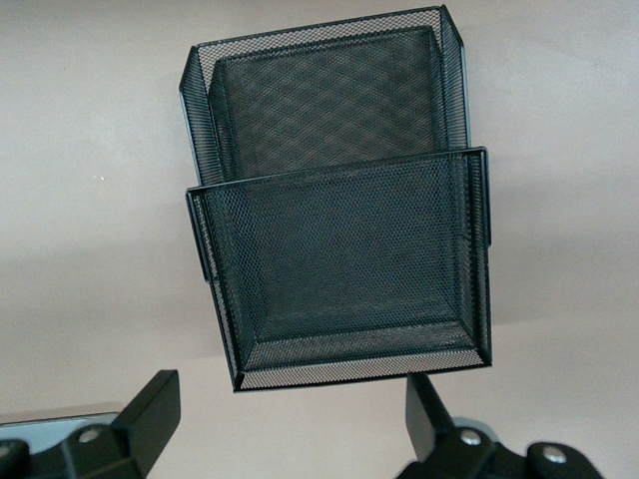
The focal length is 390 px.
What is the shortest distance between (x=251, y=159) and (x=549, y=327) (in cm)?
43.7

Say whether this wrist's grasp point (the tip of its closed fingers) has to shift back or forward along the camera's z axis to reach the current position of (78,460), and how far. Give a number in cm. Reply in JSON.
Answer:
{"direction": "back", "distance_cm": 6.8}

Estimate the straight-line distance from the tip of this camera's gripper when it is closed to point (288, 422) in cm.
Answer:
43.6

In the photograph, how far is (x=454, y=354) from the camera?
1.199 ft

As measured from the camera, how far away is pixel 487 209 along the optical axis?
327mm

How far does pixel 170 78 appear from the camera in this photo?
0.45m

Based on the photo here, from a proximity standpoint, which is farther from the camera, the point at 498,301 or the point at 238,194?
the point at 498,301

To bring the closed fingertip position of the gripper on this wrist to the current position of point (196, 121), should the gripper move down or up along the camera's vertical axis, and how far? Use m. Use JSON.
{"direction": "up", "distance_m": 0.169}

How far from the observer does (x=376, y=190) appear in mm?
465

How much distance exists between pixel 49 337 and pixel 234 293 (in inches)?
13.23

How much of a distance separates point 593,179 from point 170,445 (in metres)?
0.68

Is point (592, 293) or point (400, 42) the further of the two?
point (592, 293)

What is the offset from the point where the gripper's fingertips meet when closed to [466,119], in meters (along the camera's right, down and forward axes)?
(0.133, -0.163, 0.162)

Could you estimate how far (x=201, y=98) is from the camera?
0.37 m

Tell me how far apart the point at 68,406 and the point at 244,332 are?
358 millimetres

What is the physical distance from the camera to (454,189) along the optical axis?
414 mm

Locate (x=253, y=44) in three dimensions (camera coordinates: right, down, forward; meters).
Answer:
(-0.074, -0.210, 0.410)

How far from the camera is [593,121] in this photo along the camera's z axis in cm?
43.8

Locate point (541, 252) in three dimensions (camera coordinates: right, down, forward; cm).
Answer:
(27.2, 1.5, 47.6)

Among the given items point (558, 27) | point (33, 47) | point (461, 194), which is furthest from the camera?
point (33, 47)

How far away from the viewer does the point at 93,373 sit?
0.55 metres

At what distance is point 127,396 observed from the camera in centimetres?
55.4

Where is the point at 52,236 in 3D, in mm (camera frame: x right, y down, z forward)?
(-354, -7, 502)

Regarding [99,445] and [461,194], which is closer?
[99,445]

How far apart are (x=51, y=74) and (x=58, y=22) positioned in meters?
0.06

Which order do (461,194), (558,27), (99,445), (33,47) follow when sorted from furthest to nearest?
(33,47), (558,27), (461,194), (99,445)

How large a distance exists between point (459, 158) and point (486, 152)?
31mm
